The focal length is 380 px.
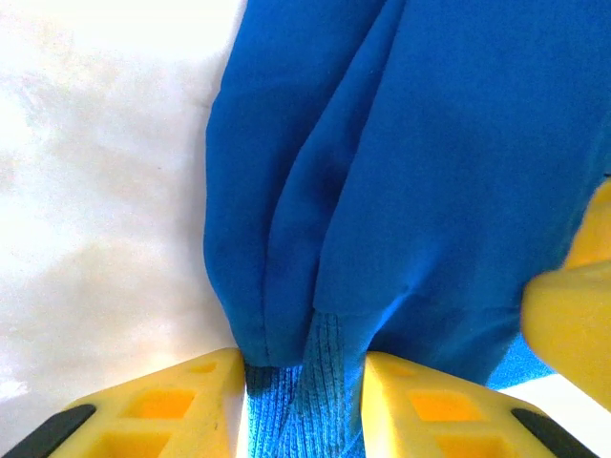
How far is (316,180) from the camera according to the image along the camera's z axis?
0.077 metres

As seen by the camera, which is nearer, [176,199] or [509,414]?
[509,414]

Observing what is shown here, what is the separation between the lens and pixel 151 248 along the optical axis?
8.5 centimetres

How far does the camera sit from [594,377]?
6.4cm

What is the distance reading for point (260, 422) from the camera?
0.284 feet

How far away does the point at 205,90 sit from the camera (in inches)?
3.27

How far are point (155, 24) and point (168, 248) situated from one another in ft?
0.156

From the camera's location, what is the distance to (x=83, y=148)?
76 mm

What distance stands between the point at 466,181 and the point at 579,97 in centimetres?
3.0

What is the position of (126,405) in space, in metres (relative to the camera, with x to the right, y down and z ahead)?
(-0.030, 0.031, 0.066)

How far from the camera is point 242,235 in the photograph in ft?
0.261

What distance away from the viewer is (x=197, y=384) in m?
0.073

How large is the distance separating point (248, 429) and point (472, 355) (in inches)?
2.29

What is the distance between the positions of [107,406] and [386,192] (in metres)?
0.065

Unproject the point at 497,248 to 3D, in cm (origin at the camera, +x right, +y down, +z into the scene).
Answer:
(4.5, 0.4, 8.5)
